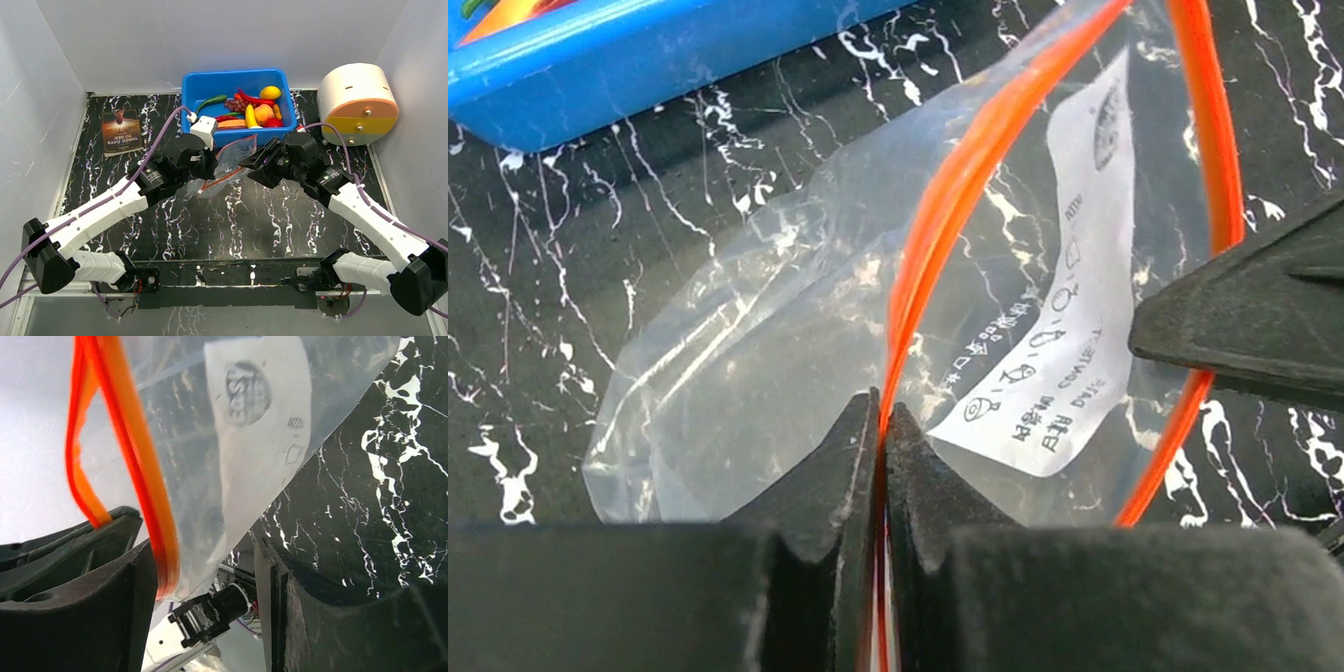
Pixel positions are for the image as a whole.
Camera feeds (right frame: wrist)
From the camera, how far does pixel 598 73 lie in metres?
0.293

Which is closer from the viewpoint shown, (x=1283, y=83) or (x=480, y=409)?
(x=480, y=409)

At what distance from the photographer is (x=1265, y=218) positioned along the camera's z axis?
17.29 inches

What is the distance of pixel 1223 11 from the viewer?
460 mm

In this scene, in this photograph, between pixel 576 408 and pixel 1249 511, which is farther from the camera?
pixel 1249 511

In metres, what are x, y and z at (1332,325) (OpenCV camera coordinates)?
(0.092, -0.002, 0.134)

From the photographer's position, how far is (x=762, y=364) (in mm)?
358

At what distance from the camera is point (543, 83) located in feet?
0.915

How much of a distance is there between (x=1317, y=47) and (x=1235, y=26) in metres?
0.068

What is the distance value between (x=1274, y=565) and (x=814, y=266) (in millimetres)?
349

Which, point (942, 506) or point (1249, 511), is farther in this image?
point (1249, 511)

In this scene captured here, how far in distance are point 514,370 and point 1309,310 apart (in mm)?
347

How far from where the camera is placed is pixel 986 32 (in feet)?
1.370

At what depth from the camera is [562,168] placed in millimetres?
351

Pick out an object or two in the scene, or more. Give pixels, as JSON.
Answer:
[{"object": "zipper", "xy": [941, 226]}]

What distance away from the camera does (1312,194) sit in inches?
17.75

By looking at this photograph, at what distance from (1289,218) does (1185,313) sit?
1.15 inches

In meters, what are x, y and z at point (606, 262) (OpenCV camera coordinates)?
(-0.158, -0.041, 0.349)
